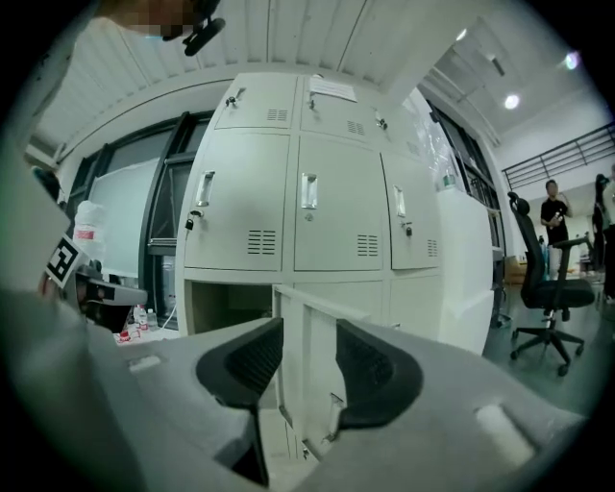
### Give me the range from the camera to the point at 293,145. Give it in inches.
15.6in, roughly.

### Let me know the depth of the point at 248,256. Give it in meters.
The point at 248,256 sits about 0.347m away.

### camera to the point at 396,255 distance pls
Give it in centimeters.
Roughly 41.3cm.

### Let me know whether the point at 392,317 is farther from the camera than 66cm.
no

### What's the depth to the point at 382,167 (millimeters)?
It's about 446mm away.

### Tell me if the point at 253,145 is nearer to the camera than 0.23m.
no

